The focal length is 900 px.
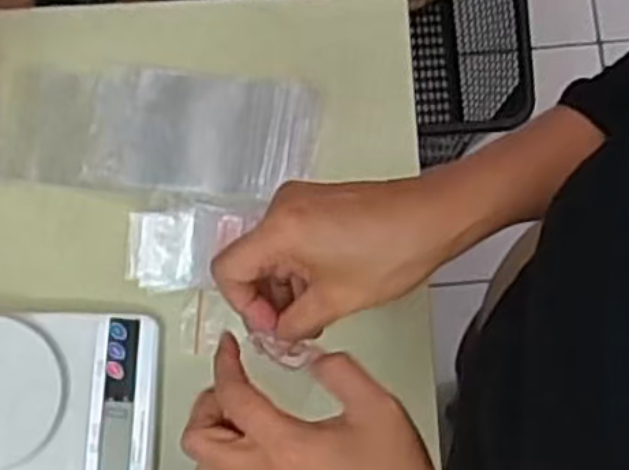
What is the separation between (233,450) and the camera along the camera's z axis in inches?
17.60

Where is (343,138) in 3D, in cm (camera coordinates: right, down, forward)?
(2.4, -7.9, 74.0)

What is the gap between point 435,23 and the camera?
148.8cm

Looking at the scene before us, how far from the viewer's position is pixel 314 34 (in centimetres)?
74.6

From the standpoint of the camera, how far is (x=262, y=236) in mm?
440

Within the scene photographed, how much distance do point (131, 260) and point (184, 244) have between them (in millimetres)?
43

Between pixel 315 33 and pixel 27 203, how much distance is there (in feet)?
0.888

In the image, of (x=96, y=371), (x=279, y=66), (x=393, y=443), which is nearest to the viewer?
(x=393, y=443)

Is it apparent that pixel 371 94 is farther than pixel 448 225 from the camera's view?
Yes

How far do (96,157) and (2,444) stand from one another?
0.767ft

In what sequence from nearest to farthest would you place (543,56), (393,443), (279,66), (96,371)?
1. (393,443)
2. (96,371)
3. (279,66)
4. (543,56)

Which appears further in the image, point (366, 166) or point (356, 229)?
point (366, 166)

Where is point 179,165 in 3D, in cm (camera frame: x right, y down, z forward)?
(-10.8, -5.5, 72.6)

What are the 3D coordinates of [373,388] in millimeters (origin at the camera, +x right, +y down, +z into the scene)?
(29, 77, 445)

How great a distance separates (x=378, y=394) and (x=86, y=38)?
0.465m

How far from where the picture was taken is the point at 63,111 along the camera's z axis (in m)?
0.748

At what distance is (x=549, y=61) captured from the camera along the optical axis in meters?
1.546

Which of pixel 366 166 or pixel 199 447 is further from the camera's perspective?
pixel 366 166

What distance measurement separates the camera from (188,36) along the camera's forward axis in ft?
2.496

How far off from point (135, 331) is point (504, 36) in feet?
3.055

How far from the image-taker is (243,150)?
72.7cm

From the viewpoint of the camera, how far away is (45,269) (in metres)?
0.721

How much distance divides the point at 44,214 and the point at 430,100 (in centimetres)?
81.7
